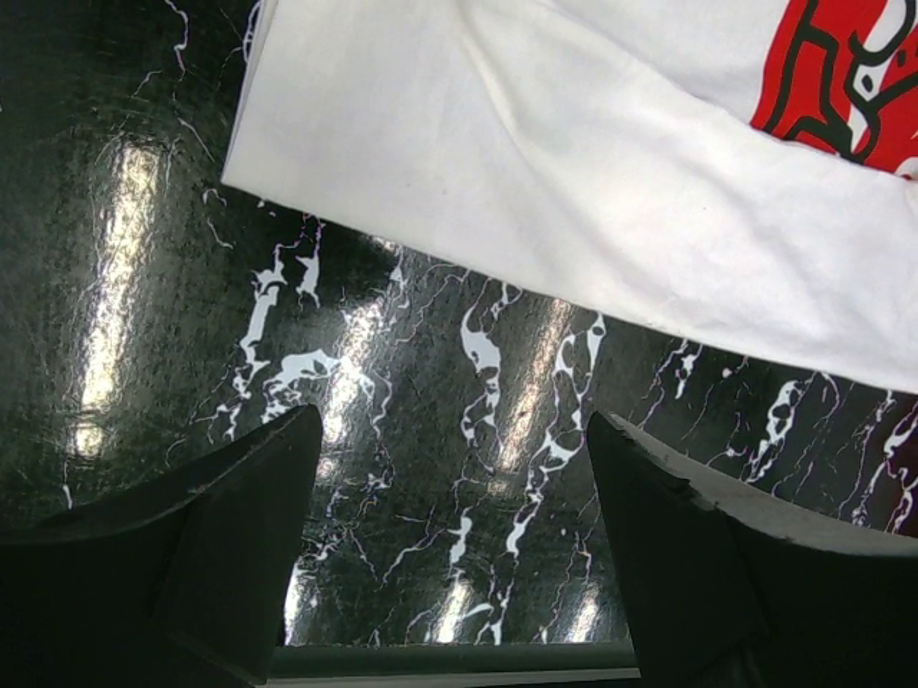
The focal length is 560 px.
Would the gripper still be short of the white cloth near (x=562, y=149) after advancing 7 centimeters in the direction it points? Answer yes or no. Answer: Yes
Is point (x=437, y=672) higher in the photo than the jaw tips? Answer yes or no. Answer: No
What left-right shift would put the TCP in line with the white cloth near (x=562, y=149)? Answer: 0.05 meters to the right
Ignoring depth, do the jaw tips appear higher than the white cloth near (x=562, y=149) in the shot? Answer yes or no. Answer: No
